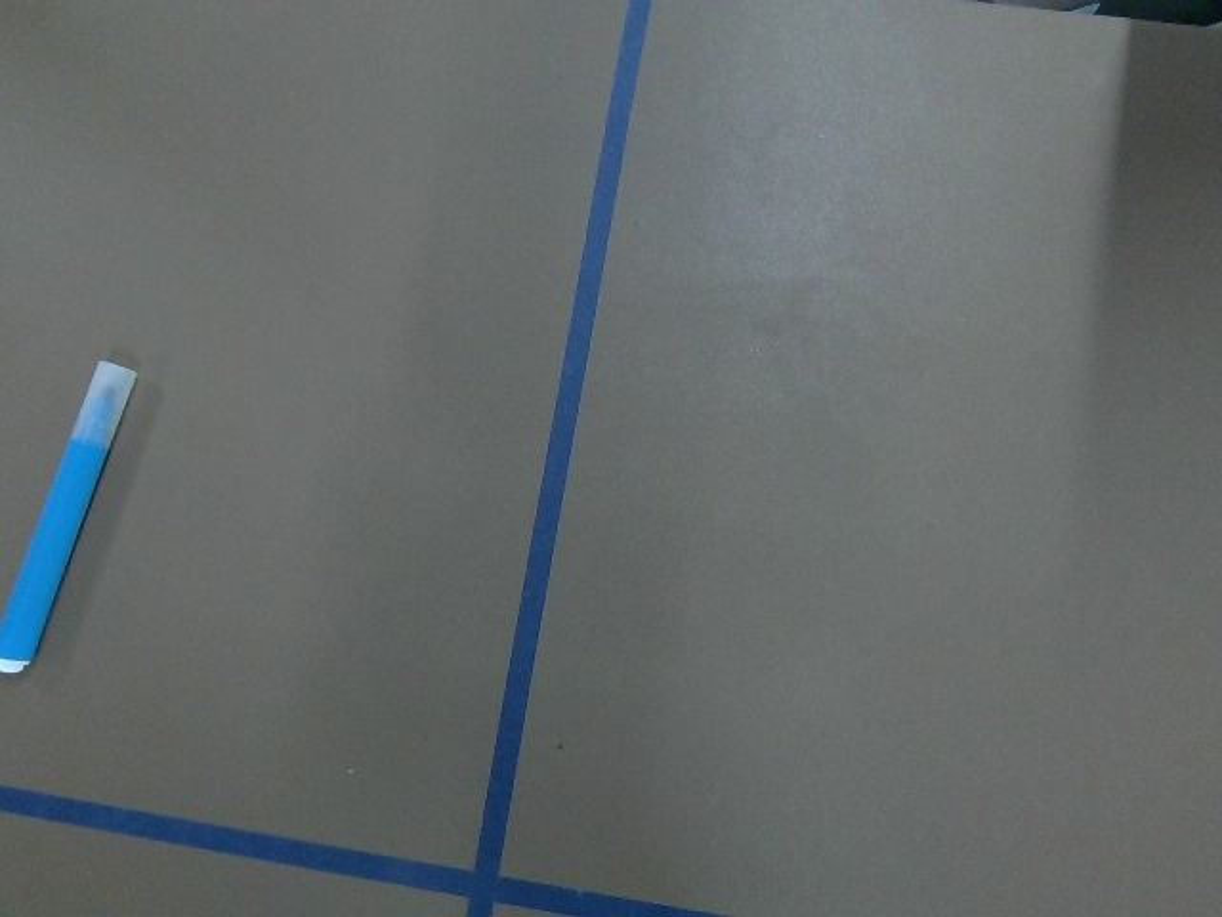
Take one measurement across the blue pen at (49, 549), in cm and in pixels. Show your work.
Actual size ≈ 13.2 cm
Endpoints: (5, 671), (118, 366)
Size in the image = √((118 − 5)² + (671 − 366)²) = 325 px
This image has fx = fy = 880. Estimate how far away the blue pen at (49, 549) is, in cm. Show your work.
Distance from the camera = focal length × actual size ÷ size in the image = 880 × 13.2 ÷ 325 = 35.7 cm
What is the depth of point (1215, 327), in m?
0.366
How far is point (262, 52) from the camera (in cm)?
40.6
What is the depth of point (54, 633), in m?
0.369
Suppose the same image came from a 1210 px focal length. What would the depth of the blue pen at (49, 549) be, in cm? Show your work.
Distance from the camera = focal length × actual size ÷ size in the image = 1210 × 13.2 ÷ 325 = 49.1 cm
